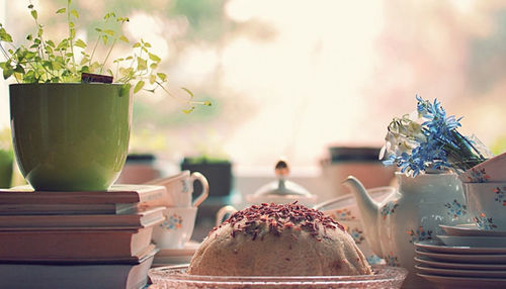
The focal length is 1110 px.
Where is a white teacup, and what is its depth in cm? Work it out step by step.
Pixel: (183, 188)
Opposite edges: (146, 183), (208, 191)
Size in pixels = √((208 − 146)² + (191 − 183)²) = 63 px
True size ≈ 8.7 cm
Distance from the camera = focal length × true size ÷ size in pixels = 1110 × 8.7 ÷ 63 = 153.3 cm
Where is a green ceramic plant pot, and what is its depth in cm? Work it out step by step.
Pixel: (70, 133)
Opposite edges: (11, 130), (129, 136)
Size in pixels = √((129 − 11)² + (136 − 130)²) = 118 px
True size ≈ 12.4 cm
Distance from the camera = focal length × true size ÷ size in pixels = 1110 × 12.4 ÷ 118 = 116.6 cm
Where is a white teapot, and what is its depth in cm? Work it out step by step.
Pixel: (274, 192)
Opposite edges: (218, 211), (302, 186)
Size in pixels = √((302 − 218)² + (211 − 186)²) = 88 px
True size ≈ 12.2 cm
Distance from the camera = focal length × true size ÷ size in pixels = 1110 × 12.2 ÷ 88 = 153.9 cm
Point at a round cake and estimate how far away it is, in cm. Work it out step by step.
Pixel: (279, 245)
Opposite edges: (200, 245), (356, 247)
Size in pixels = √((356 − 200)² + (247 − 245)²) = 156 px
True size ≈ 15.0 cm
Distance from the camera = focal length × true size ÷ size in pixels = 1110 × 15.0 ÷ 156 = 106.7 cm
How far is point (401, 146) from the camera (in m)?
1.195
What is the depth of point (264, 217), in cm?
108.9
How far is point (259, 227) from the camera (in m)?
1.076
